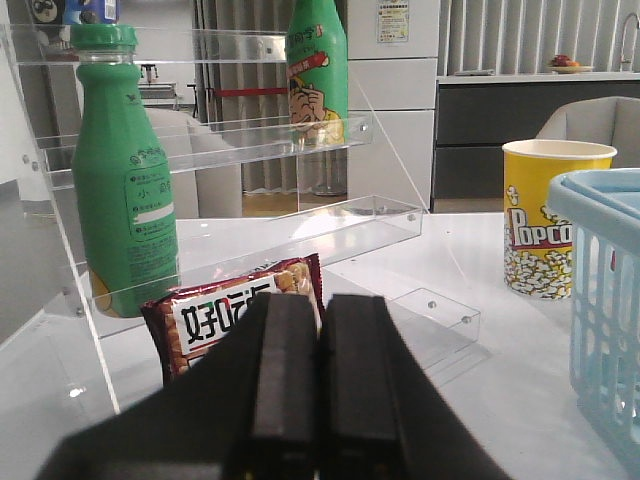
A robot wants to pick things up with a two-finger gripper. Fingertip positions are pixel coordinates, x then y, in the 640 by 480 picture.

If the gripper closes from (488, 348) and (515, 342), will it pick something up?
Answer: No

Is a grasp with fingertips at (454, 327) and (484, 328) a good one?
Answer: Yes

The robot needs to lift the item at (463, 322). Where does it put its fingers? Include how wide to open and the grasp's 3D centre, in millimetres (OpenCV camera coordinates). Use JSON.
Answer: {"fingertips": [[455, 330], [483, 326]], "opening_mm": 33, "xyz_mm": [157, 117, 522]}

